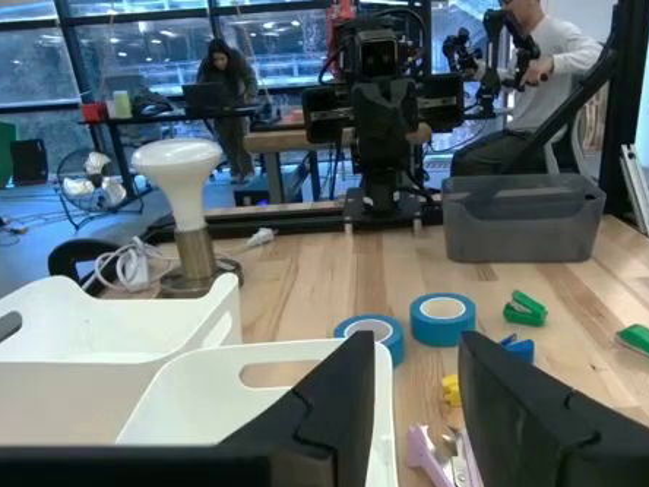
Answer: to be horizontally centred in the photo, the roll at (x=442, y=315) moves left.
For the white plastic tub at (x=40, y=370) to get to the roll, it must be dragged across the image to the right.
Pushing the white plastic tub at (x=40, y=370) to the roll moves it, in depth from the camera, farther
